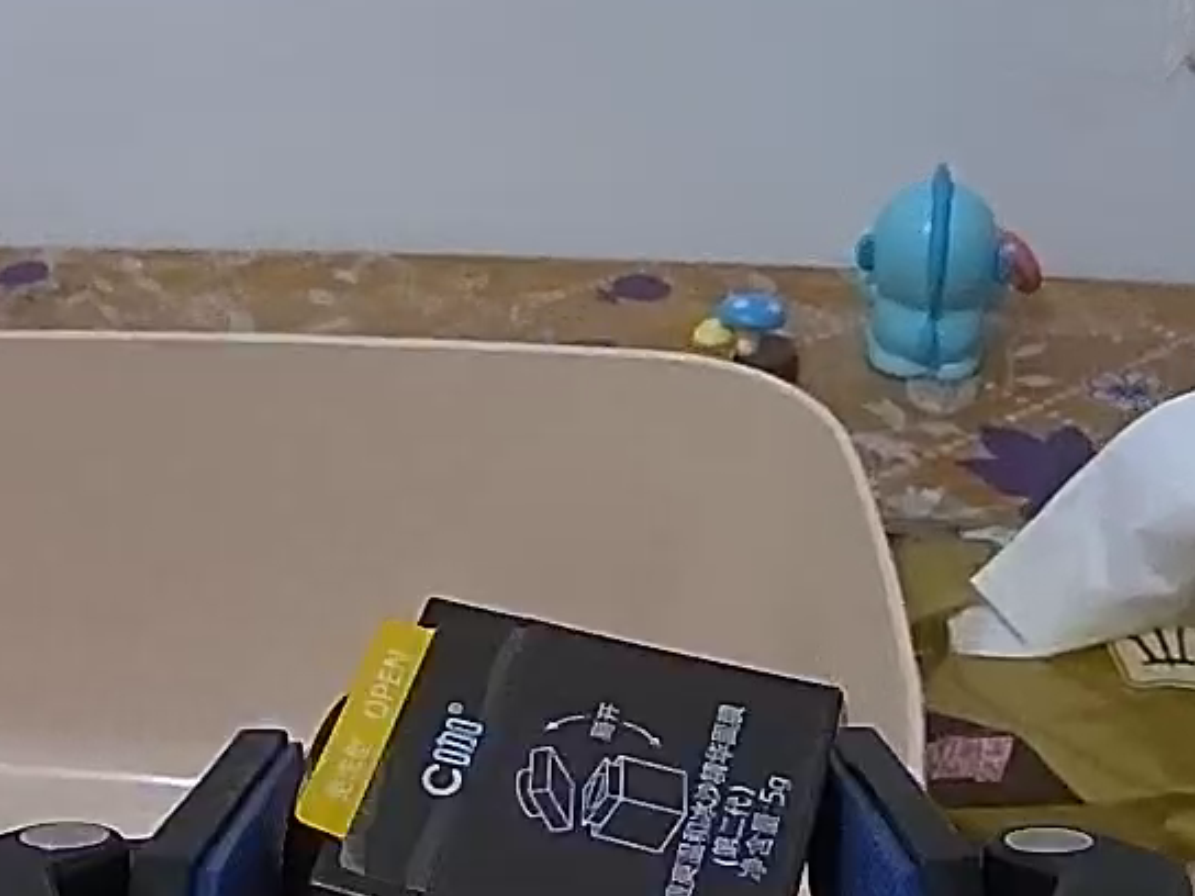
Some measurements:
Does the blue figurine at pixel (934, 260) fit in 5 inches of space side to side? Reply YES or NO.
YES

